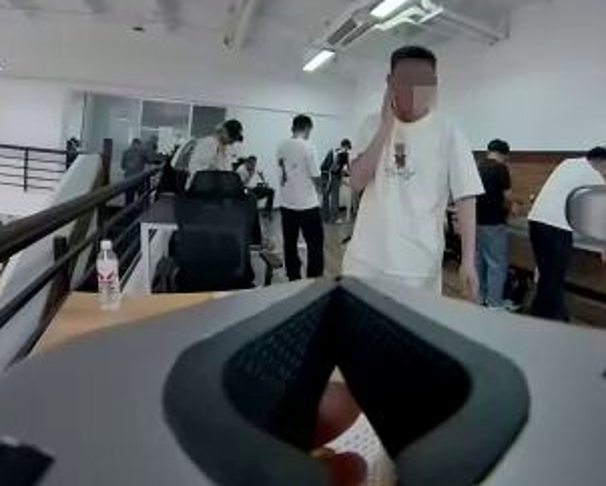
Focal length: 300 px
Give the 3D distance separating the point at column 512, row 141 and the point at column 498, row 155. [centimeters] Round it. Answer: roughly 97 cm
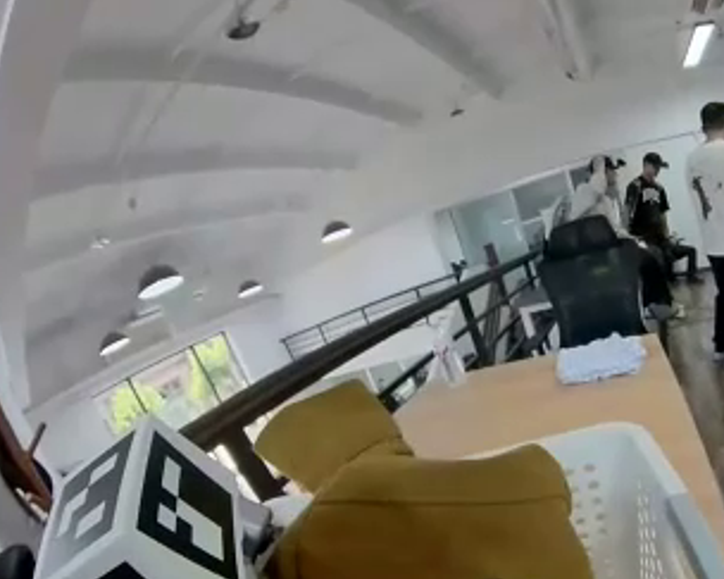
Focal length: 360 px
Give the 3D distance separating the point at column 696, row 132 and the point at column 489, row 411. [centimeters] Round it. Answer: roughly 580 cm
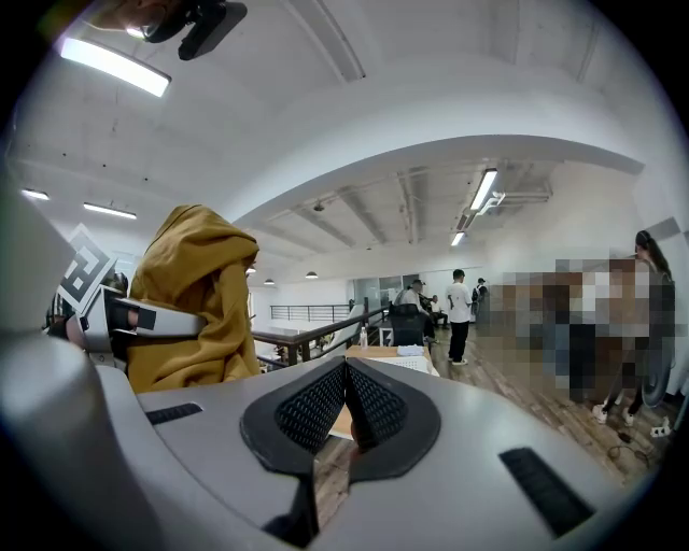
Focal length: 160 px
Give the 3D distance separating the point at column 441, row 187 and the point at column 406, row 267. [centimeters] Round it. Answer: roughly 317 cm
